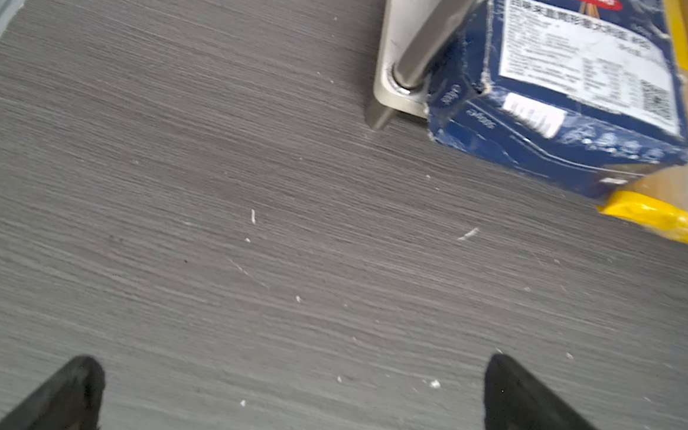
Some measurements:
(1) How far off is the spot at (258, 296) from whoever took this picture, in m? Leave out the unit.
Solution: 0.296
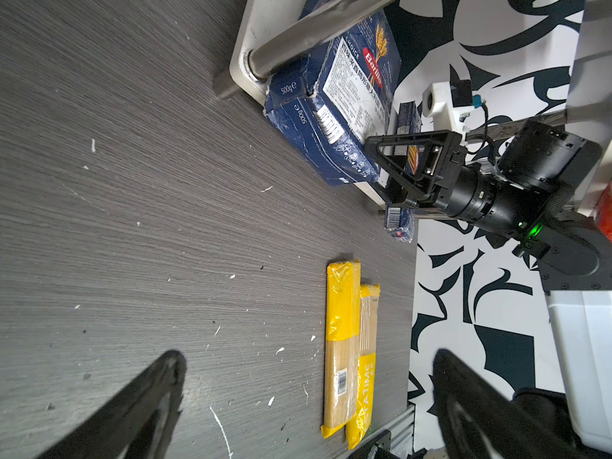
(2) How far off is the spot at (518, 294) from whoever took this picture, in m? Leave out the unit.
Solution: 0.734
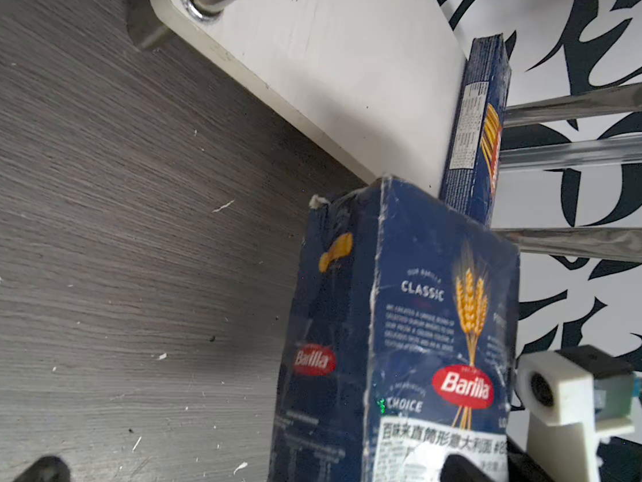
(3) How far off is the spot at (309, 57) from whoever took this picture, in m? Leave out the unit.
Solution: 0.277
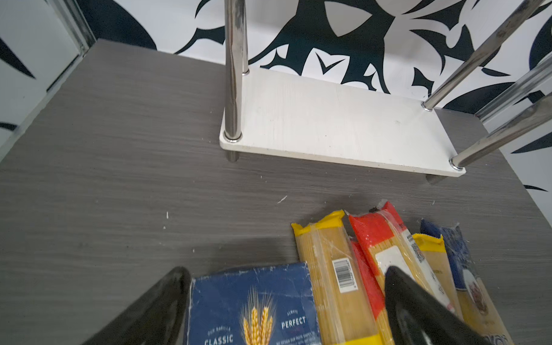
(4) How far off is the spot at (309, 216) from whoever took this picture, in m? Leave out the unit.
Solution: 0.369
